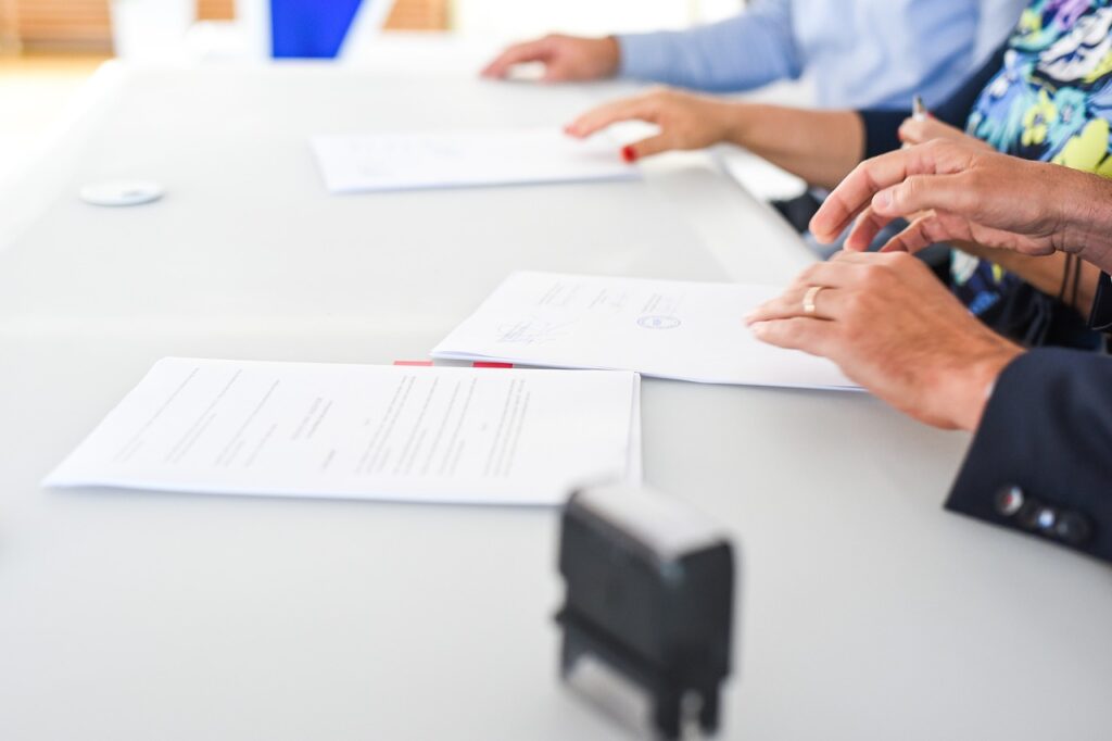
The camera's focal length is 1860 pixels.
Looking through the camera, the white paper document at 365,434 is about 0.90 metres away.
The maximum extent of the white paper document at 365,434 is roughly 0.29 metres.
